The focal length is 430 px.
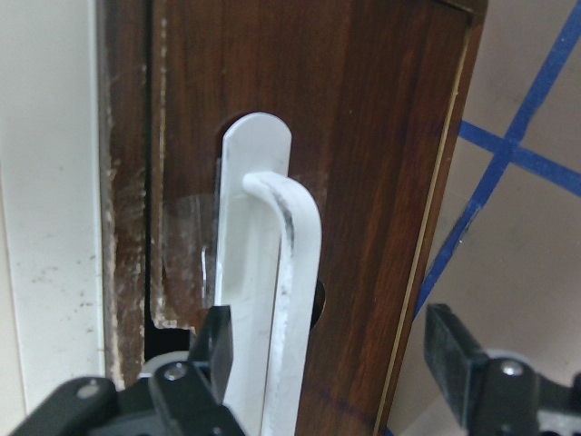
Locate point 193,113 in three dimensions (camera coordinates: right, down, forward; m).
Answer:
(-0.034, -0.034, 0.141)

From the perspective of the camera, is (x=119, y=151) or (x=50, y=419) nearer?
(x=50, y=419)

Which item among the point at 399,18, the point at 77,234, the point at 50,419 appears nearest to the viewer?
the point at 50,419

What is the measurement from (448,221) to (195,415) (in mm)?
228

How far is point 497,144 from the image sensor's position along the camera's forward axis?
24.4cm

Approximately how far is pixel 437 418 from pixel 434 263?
11.3cm

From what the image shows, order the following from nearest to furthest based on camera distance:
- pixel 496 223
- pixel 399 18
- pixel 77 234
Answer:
pixel 77 234 < pixel 399 18 < pixel 496 223

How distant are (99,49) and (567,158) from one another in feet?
0.720

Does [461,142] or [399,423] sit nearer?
[461,142]

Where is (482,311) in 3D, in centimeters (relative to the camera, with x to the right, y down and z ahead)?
(11.5, 5.9, 26.5)

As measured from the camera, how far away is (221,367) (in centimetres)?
12.8

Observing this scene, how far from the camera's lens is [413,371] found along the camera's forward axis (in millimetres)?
312

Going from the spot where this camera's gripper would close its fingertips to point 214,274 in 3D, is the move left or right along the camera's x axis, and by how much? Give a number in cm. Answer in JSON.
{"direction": "left", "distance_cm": 4.4}

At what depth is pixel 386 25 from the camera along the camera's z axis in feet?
0.631

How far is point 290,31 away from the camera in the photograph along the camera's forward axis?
0.155 m

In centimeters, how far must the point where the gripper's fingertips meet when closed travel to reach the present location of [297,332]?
1.3

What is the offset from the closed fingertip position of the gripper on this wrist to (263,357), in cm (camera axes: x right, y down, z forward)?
(-2.7, 2.5, 3.2)

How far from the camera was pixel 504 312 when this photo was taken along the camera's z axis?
0.254 meters

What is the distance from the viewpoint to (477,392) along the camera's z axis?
98 millimetres

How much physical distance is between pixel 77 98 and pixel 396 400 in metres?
0.304

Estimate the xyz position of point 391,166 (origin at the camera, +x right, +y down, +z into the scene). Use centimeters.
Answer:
(5.1, -2.7, 23.1)

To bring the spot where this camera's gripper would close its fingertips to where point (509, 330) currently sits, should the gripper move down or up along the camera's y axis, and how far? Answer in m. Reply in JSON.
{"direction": "down", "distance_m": 0.029}

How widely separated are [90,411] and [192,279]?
73mm

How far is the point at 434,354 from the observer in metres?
0.138

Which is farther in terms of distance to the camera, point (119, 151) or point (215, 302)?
point (215, 302)

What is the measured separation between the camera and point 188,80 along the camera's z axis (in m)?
0.136
